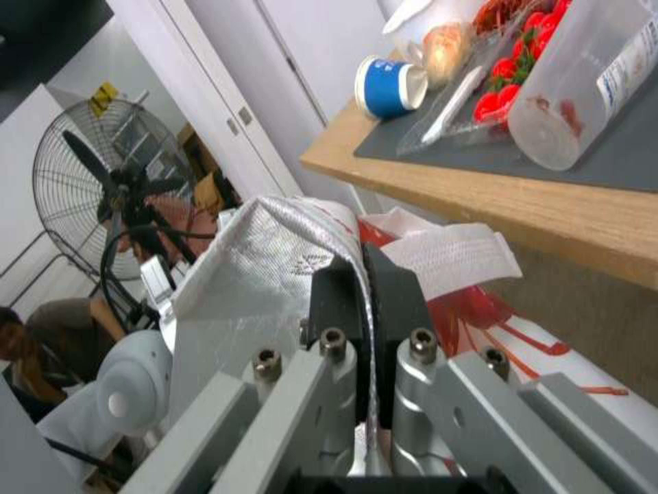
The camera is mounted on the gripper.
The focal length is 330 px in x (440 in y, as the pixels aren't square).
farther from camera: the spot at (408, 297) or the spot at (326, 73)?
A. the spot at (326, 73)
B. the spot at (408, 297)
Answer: A.
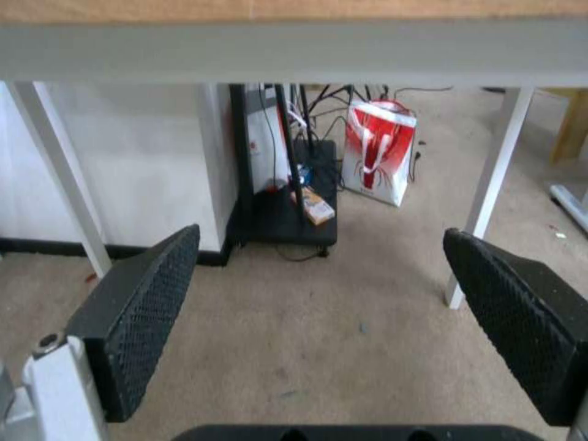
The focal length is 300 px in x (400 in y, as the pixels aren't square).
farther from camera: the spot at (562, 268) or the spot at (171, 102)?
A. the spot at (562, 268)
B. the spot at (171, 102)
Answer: A.
